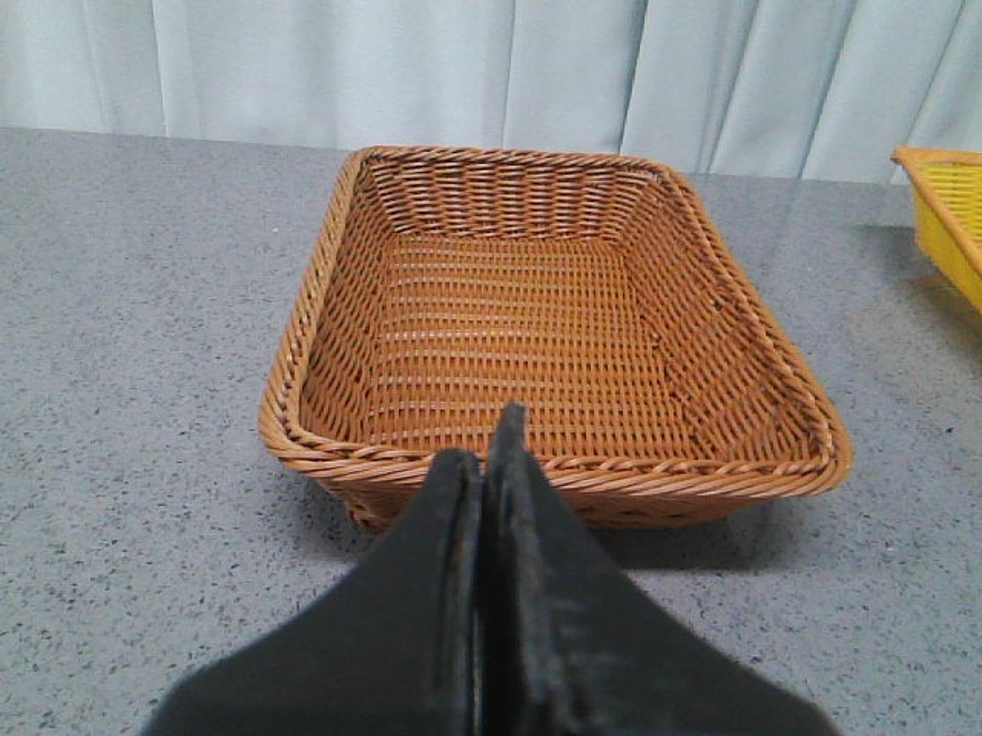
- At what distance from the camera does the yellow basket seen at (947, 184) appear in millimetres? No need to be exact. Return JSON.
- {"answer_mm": 606}
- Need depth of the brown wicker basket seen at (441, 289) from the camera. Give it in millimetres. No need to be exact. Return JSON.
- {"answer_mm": 498}
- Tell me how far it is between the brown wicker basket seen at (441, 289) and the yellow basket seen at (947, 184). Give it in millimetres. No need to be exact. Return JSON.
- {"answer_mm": 421}
